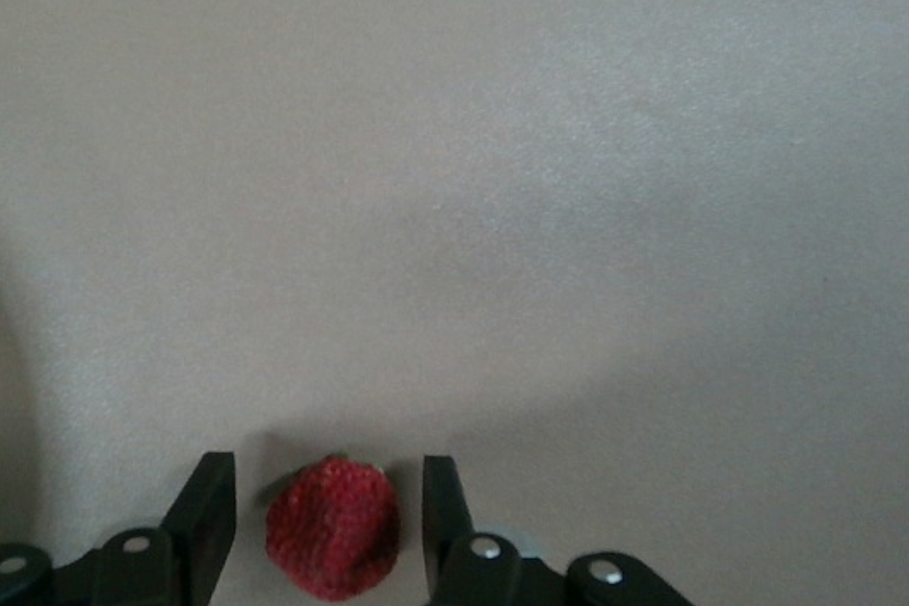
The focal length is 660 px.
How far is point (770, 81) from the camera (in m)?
0.18
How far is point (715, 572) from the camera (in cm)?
16.8
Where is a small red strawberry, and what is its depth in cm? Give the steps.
Location: (335, 523)
Endpoints: (289, 577), (387, 478)
Apparent span = sqrt((387 - 289)**2 + (577 - 478)**2) = 139 px
True span ~ 3.2 cm
Distance from the camera = focal length * true span / apparent span = 660 * 3.2 / 139 = 15.2 cm
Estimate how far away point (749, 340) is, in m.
0.17
